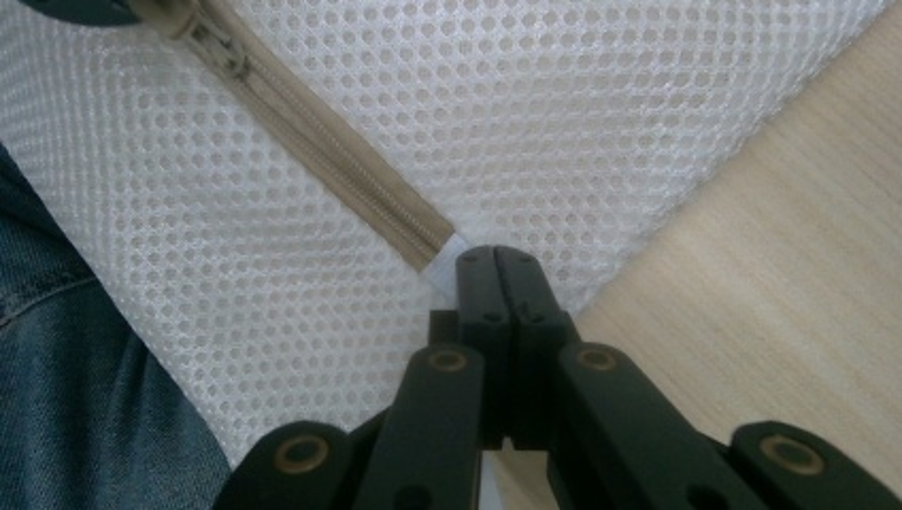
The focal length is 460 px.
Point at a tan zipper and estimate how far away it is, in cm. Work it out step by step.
Location: (320, 149)
Edges: (287, 149), (326, 107)
Size in pixels = √((326 - 287)² + (149 - 107)²) = 57 px
Real size ≈ 1.4 cm
Distance = focal length × real size / size in pixels = 460 × 1.4 / 57 = 11.3 cm
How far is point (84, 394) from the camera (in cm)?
17.7
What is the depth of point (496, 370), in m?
0.073
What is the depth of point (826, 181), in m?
0.105
